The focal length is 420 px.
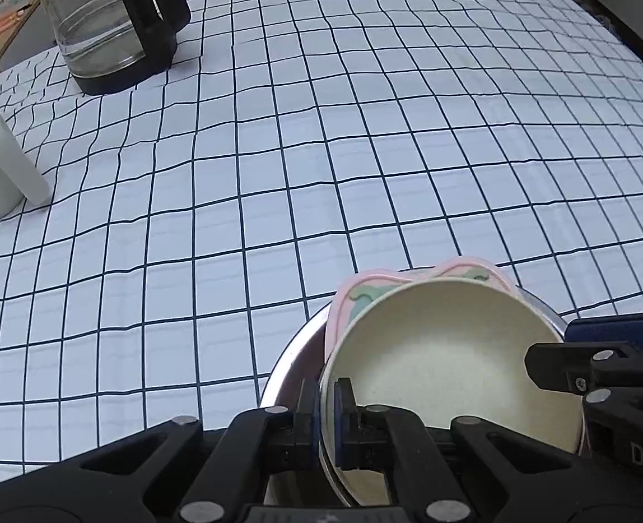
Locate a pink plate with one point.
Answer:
(369, 284)

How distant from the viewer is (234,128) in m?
0.366

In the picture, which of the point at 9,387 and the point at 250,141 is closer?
the point at 9,387

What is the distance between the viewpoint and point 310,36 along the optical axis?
1.452ft

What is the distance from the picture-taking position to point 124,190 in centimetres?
33.8

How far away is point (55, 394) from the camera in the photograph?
0.252 meters

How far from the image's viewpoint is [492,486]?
66 millimetres

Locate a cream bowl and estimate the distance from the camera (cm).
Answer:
[448,357], 18.5 cm

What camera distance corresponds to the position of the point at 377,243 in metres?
0.300

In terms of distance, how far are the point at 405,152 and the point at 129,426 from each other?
300 mm

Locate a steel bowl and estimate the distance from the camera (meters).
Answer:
(286, 380), 0.199 meters

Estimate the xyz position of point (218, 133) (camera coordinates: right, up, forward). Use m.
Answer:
(-0.094, 0.118, 0.365)

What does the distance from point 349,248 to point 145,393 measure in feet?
0.570

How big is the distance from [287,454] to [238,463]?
0.024 m

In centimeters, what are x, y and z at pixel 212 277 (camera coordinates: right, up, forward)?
(-7.8, -1.1, 29.3)

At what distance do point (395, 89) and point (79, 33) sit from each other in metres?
0.346

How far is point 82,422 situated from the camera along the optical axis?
24.2cm

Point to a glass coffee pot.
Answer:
(117, 21)

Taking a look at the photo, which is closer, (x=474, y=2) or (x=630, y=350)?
(x=630, y=350)

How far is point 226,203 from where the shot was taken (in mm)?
325

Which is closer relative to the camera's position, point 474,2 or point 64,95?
point 64,95
